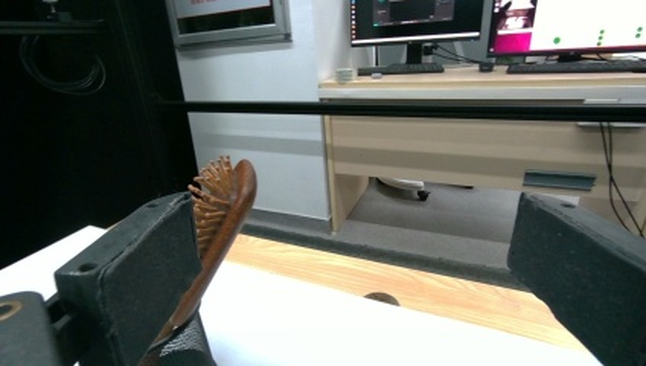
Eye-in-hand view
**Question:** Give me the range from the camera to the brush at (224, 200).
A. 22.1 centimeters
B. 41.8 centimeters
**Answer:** A. 22.1 centimeters

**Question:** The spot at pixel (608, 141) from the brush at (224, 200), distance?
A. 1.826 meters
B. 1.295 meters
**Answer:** B. 1.295 meters

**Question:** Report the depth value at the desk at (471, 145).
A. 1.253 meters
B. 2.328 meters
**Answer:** A. 1.253 meters

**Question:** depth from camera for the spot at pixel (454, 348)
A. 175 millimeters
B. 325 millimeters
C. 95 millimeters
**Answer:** B. 325 millimeters

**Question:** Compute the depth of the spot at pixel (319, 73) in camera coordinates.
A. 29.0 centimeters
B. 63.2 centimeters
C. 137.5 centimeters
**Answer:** C. 137.5 centimeters

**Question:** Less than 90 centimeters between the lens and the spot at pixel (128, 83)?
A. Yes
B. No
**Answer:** B. No

